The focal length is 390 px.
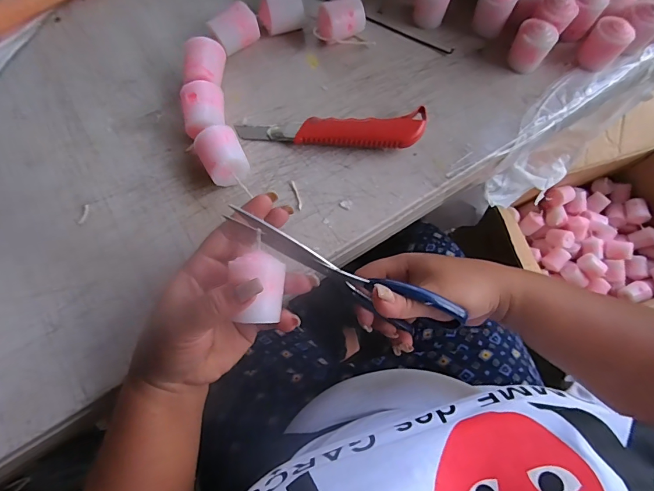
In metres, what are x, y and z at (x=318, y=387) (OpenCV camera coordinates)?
(-0.009, 0.149, 0.409)

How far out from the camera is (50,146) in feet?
1.203

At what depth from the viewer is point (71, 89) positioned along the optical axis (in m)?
0.393

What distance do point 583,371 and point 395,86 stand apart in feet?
0.997

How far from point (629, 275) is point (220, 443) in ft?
2.733

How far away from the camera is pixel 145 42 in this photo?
1.355 ft

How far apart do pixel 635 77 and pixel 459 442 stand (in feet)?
1.538

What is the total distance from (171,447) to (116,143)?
10.77 inches

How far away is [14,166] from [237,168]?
0.211 m

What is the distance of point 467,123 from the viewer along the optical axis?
1.283 ft

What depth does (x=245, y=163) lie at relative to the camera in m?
0.336

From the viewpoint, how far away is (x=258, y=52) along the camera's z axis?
0.414 metres

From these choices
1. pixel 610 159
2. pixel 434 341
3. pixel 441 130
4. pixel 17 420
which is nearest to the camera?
pixel 17 420

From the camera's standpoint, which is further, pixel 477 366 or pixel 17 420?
pixel 477 366

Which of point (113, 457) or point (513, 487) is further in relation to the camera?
point (113, 457)

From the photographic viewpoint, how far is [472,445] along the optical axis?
0.195 metres

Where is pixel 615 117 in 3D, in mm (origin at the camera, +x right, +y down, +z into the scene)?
(413, -184, 560)

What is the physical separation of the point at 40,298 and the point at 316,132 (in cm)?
27.0

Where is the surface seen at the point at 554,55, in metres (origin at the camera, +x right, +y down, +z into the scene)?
(0.246, -0.205, 0.423)

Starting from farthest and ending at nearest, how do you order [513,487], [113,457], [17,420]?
1. [17,420]
2. [113,457]
3. [513,487]

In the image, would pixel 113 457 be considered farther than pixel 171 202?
No

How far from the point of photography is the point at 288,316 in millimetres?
257

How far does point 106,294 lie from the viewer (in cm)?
31.7
